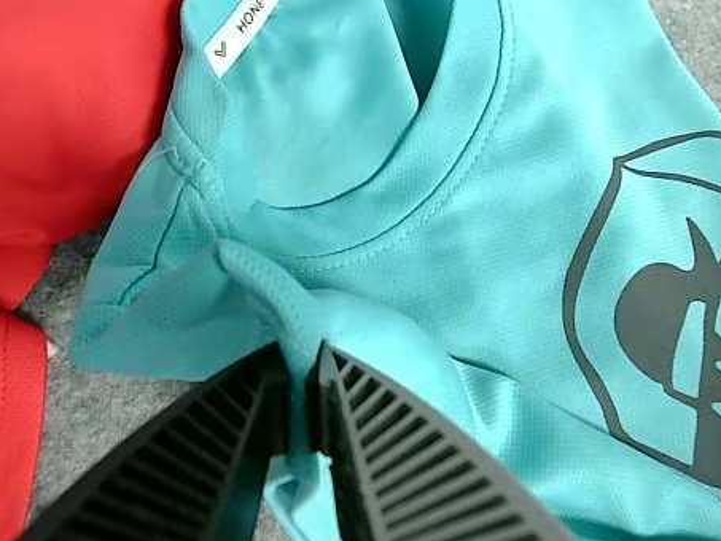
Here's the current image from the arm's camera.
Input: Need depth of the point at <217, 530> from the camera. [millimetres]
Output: 90mm
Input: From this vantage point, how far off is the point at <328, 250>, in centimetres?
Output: 21cm
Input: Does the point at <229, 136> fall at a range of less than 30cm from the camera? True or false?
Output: true
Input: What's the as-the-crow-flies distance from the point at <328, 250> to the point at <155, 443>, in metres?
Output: 0.12m
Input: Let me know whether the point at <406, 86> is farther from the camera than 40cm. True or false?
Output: false
